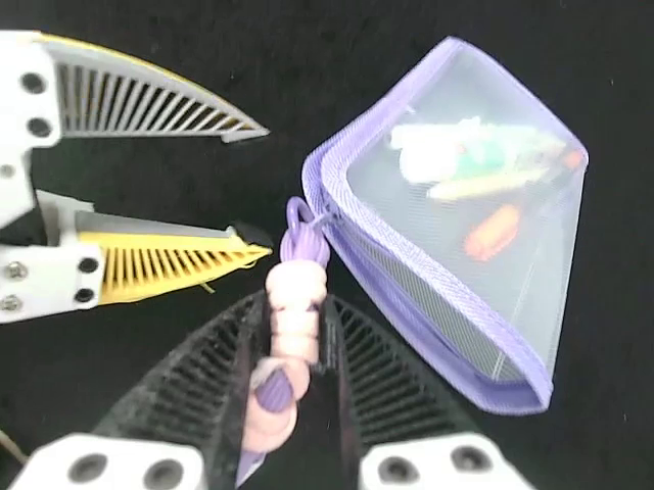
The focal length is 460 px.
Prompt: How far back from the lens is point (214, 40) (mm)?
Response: around 283 millimeters

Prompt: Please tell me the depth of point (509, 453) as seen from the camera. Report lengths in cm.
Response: around 30.0 centimeters

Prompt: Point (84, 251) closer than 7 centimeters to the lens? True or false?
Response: false

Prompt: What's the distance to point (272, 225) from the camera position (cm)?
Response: around 28.7 centimeters

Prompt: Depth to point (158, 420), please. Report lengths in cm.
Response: around 8.3 centimeters

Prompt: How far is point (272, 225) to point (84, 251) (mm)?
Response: around 165 millimeters

